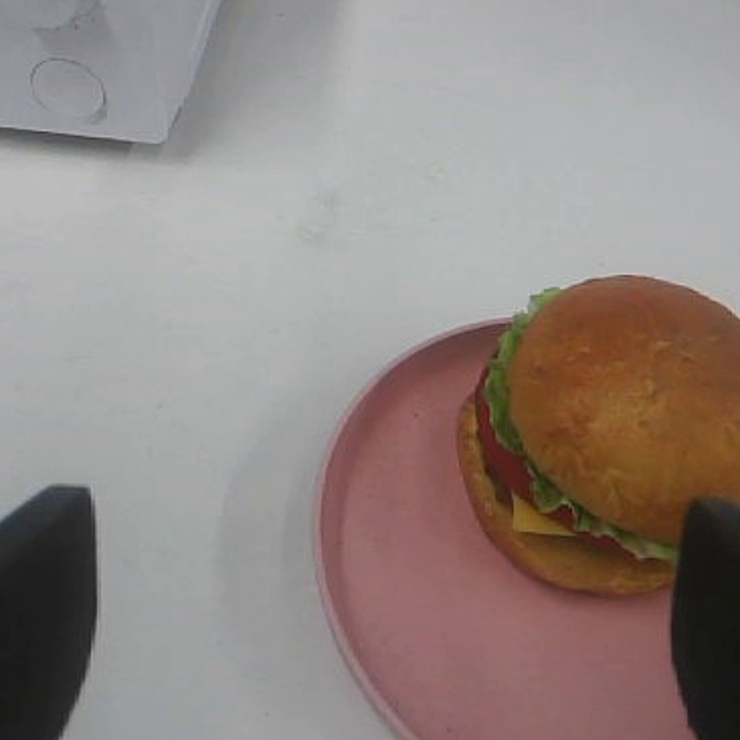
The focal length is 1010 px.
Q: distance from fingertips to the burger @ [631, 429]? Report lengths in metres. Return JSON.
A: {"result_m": 0.22}
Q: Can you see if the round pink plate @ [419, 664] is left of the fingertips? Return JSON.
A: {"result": false}
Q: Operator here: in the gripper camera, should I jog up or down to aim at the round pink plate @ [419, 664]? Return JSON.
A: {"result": "down"}
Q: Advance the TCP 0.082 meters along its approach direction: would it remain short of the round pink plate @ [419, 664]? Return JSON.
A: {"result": true}
